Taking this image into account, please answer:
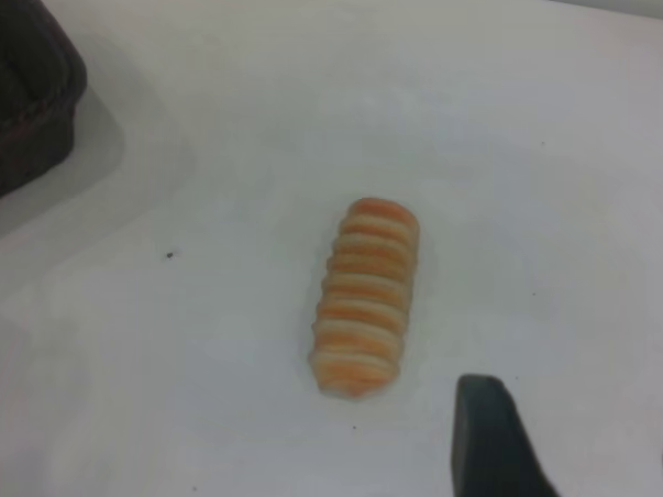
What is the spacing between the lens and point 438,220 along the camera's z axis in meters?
0.521

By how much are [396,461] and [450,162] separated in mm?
241

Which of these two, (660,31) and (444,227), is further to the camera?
(660,31)

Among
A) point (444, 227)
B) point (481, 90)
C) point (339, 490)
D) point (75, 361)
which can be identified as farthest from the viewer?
point (481, 90)

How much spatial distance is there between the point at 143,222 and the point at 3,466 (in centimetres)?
19.6

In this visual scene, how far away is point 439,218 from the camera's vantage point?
0.522 m

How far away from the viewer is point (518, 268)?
0.502 m

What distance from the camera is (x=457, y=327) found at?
1.580 feet

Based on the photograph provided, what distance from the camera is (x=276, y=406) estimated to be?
0.455 m

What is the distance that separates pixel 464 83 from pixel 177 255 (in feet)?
0.931

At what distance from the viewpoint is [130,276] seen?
499 mm

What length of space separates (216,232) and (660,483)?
13.84 inches

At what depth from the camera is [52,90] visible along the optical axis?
47.6cm

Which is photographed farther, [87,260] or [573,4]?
[573,4]

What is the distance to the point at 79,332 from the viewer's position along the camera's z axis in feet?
1.574

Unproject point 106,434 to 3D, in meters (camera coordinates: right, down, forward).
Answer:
(-0.151, 0.125, 0.447)

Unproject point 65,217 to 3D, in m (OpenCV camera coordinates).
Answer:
(-0.208, -0.024, 0.522)

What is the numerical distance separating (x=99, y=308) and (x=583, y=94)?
42.9cm

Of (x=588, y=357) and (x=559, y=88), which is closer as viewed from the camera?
(x=588, y=357)

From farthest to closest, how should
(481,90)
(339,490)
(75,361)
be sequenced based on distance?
(481,90)
(75,361)
(339,490)

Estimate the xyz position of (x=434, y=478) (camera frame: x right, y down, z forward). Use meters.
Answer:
(0.067, 0.149, 0.435)

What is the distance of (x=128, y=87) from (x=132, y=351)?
239 millimetres

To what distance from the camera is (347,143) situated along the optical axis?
1.816 ft
